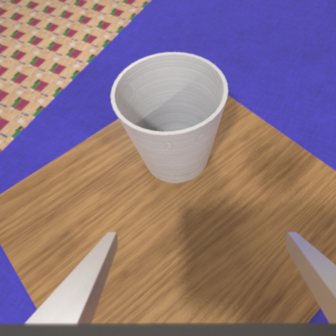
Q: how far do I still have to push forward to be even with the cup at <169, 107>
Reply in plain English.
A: Moving straight along its axis, the tool tip reaches the level of the cup at <169, 107> after 7.2 inches.
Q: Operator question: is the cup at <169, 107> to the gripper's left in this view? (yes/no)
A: yes
